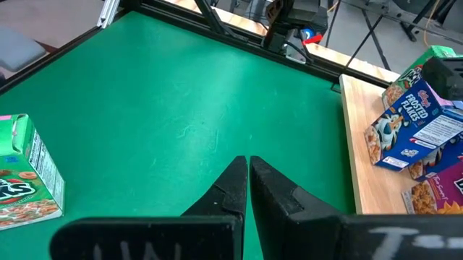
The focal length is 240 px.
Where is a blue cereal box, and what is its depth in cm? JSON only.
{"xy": [420, 122], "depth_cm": 29.0}
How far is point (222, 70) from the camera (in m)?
0.50
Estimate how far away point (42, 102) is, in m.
0.34
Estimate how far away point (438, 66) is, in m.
0.21
